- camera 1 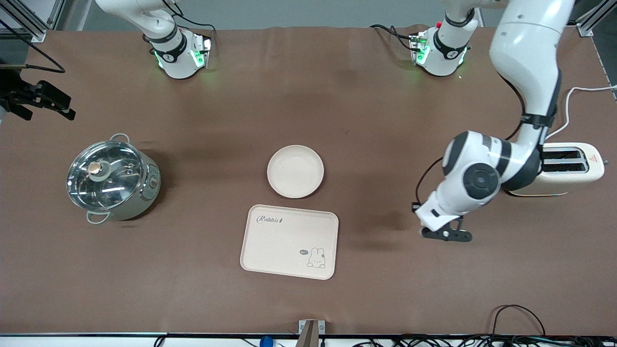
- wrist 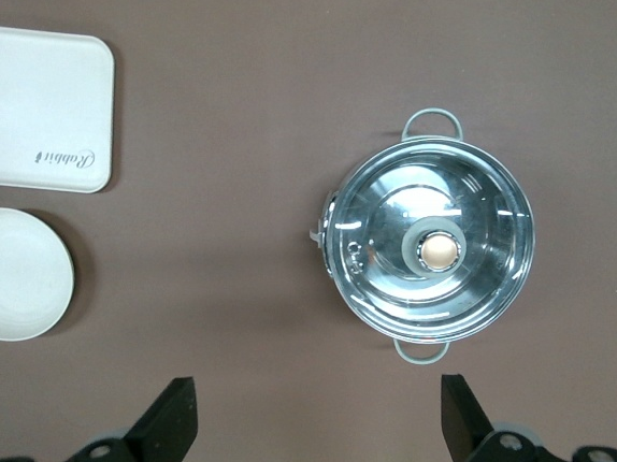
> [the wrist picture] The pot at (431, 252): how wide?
The width of the pot at (431, 252) is 0.243 m.
